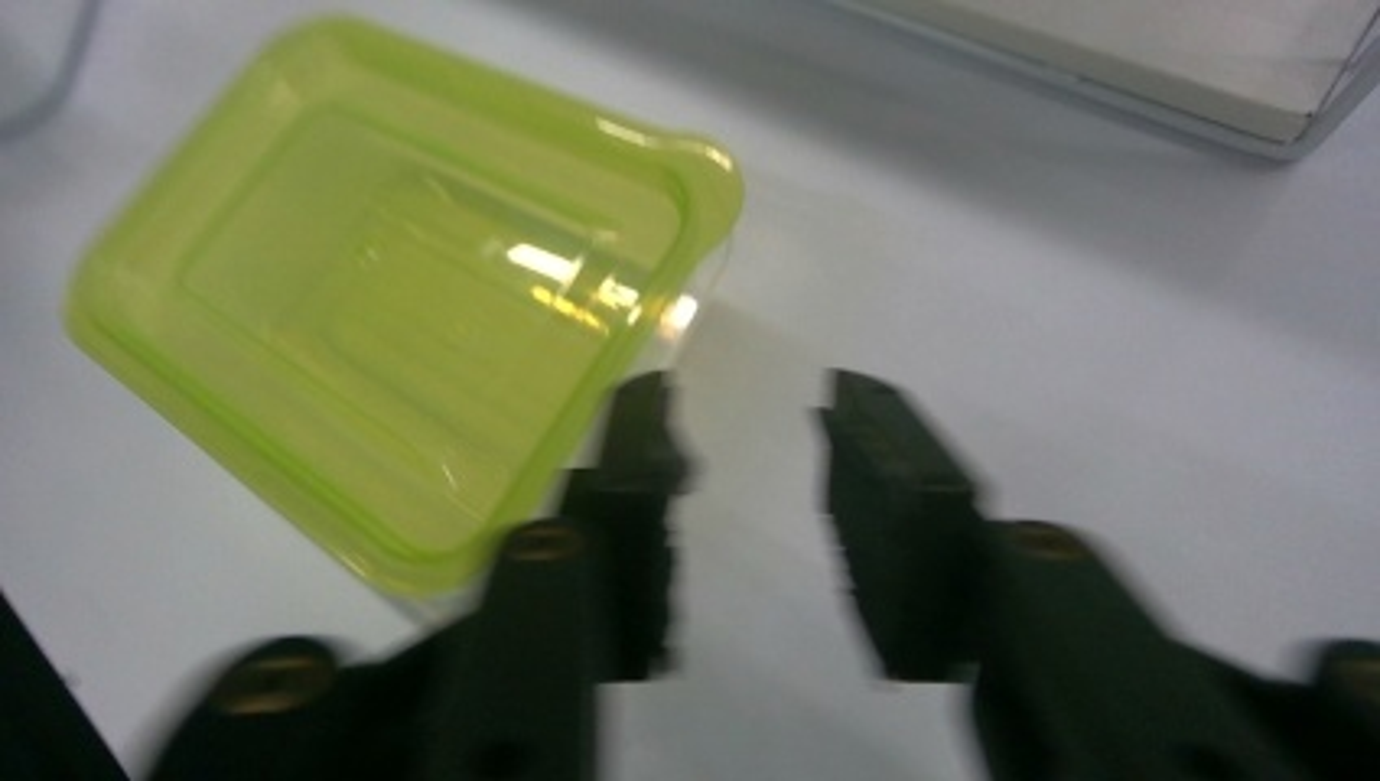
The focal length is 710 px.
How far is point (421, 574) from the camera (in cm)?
18.7
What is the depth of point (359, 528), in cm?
19.2
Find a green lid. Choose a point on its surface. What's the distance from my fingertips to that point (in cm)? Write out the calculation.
Where the fingertips would meet: pixel (744, 444), depth: about 11.2 cm
Green lid: pixel (375, 291), depth: about 22.2 cm
Forward = object depth - fingertip depth = 22.2 - 11.2 = 11.0 cm
Right of the fingertips: about -10.7 cm
Down from the fingertips: about -4.0 cm
Straight-line distance = sqrt(forward^2 + right^2 + down^2) = sqrt(11.0^2 + (-10.7)^2 + (-4.0)^2) = 15.9 cm
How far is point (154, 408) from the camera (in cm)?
22.6
